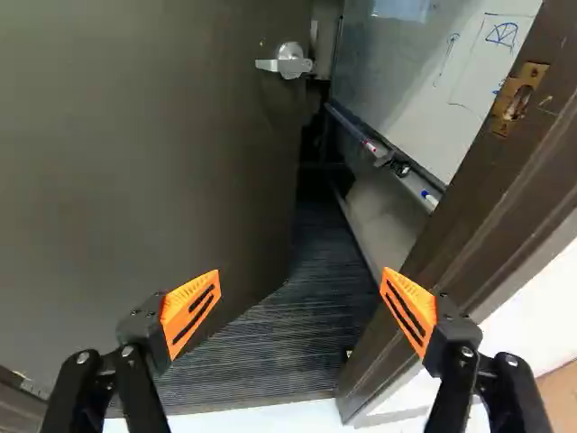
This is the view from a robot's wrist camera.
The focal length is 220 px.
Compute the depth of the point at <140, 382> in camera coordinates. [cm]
8.8 cm

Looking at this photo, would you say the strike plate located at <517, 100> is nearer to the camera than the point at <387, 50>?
Yes

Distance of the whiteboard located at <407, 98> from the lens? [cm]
86.6 cm

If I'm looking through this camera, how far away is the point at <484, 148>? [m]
0.257 m

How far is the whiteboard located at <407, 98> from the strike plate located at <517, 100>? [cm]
78.5 cm

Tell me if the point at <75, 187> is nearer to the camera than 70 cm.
Yes

